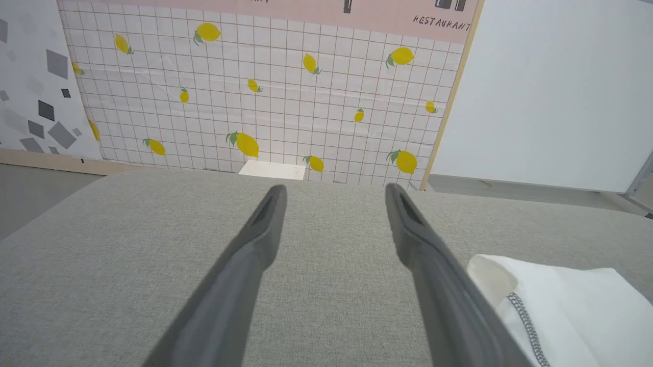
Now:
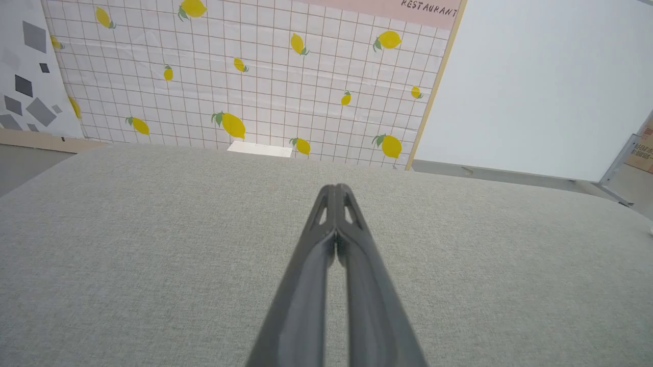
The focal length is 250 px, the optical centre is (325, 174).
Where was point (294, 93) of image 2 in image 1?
[307, 111]
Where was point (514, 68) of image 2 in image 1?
[531, 78]
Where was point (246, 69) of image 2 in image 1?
[259, 90]
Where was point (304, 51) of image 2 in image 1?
[316, 70]
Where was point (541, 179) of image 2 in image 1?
[564, 191]
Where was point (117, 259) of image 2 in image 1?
[132, 302]
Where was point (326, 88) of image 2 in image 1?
[339, 106]
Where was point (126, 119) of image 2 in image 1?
[143, 141]
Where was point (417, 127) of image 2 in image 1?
[432, 141]
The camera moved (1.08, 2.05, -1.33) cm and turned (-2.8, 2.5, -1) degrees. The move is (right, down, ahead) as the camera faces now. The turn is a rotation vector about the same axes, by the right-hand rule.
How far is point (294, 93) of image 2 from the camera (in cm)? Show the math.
Match in image 1: (307, 111)
Lens distortion: small
With the camera's turn undone = (307, 111) rotated by (2.8, -2.5, 1) degrees = (297, 97)
Shift in y = 97 − 93 = 4 px, too small to triangulate
Depth ≈ 85.5 cm
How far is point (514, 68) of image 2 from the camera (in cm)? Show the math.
Match in image 1: (531, 78)
Lens distortion: too large to triangulate
Depth ≈ 98.1 cm
